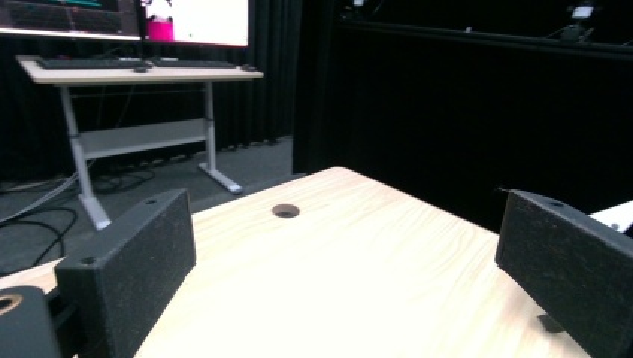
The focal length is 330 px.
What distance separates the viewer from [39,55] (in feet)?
5.313

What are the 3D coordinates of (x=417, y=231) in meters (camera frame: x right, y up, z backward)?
(0.177, -0.093, -0.569)

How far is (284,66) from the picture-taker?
2.786 m

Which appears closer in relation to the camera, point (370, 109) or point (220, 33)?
point (370, 109)

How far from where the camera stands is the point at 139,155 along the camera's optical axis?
228.1cm

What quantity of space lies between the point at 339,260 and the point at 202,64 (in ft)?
5.770

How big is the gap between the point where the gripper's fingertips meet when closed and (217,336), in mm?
304

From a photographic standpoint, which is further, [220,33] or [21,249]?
[220,33]

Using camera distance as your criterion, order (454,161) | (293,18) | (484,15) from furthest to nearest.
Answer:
(293,18)
(454,161)
(484,15)

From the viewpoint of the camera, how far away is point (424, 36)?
134.7 centimetres

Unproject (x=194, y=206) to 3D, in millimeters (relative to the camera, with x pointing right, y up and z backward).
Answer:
(-703, -158, -1869)

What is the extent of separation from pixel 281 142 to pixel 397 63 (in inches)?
64.78

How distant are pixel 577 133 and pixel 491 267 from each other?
894 millimetres

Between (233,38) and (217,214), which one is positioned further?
(233,38)

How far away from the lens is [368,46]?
166.2cm

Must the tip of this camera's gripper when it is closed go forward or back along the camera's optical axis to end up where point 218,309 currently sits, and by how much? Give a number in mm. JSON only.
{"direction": "forward", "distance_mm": 262}

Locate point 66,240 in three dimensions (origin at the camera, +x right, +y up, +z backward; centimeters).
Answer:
(-118.9, -29.3, -152.7)

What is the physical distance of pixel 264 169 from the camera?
244.0 centimetres

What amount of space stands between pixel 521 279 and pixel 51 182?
2.509 meters

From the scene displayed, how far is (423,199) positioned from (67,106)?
179.2 centimetres

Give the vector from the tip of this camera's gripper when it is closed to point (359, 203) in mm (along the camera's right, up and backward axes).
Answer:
(74, -41, -527)

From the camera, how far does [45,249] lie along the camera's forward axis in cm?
145.9

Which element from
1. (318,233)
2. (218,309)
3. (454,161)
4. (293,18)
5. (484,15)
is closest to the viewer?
(218,309)

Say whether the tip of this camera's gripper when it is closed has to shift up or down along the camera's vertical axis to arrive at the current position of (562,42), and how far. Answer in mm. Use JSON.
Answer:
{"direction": "up", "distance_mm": 451}

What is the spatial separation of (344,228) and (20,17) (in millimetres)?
1780

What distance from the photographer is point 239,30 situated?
205.5 centimetres

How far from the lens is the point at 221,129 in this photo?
2.617 meters
